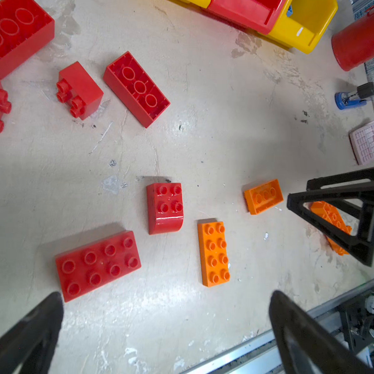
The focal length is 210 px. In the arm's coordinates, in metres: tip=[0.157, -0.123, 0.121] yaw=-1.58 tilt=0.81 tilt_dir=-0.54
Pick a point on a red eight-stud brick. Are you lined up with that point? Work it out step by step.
Red eight-stud brick: at (98, 263)
Going straight down, the gripper lands at: (111, 269)
Offset right in the picture ≈ -0.010 m
Offset up in the picture ≈ 0.004 m
Picture right, in the arm's axes = (cos(yaw), sin(yaw)) = (cos(-1.58), sin(-1.58)) = (-0.009, -1.000)
Picture up, in the arm's axes = (-sin(yaw), cos(yaw)) = (1.000, -0.009)
Move = offset right × picture right + offset up × picture up = -0.010 × (-0.009, -1.000) + 0.004 × (1.000, -0.009) = (0.004, 0.010) m
New position = tip + move = (0.157, -0.123) + (0.004, 0.010) = (0.161, -0.113) m
Distance to move = √(0.004² + 0.010²) = 0.011 m
Lined up (within 0.02 m)? 0.011 < 0.02, so yes
